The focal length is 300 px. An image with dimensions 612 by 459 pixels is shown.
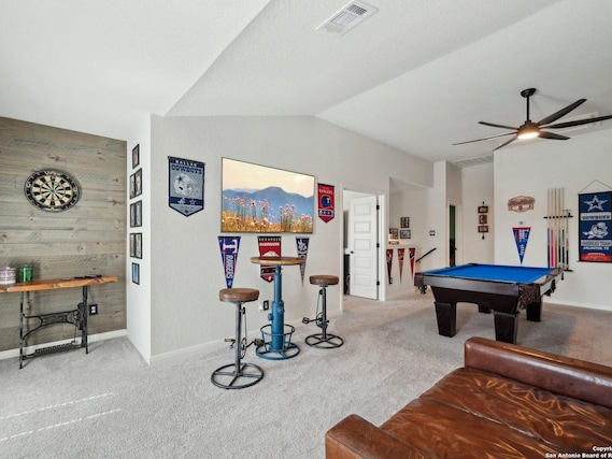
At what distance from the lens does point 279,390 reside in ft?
7.85

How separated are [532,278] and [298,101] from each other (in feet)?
11.0

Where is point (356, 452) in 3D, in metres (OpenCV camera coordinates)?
(0.16, 0.71, 0.96)

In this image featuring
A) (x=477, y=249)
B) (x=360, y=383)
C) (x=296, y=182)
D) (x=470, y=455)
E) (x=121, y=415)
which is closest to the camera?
(x=470, y=455)

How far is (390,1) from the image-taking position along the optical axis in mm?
1943

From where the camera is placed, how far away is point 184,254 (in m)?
3.05

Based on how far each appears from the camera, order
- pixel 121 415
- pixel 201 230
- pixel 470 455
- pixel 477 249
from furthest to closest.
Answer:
pixel 477 249 > pixel 201 230 > pixel 121 415 > pixel 470 455

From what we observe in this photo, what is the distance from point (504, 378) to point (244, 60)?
2.69 metres

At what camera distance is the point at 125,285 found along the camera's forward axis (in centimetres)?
364

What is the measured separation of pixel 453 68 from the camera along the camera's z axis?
3092mm

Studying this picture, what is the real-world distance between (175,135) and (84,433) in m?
2.54

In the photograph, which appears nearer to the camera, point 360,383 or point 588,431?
point 588,431

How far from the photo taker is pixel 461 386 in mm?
1599

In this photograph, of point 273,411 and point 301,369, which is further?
point 301,369

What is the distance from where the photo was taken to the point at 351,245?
6.09 metres

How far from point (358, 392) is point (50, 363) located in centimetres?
293

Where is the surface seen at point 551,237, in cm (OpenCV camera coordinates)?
(450, 14, 573)

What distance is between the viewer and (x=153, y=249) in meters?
2.85

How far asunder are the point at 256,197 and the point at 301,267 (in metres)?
1.17

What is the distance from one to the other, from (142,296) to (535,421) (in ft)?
10.5

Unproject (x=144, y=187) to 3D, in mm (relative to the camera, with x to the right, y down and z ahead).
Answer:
(-1646, -428, 2979)

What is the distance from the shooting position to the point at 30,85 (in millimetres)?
2360

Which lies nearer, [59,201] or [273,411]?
[273,411]
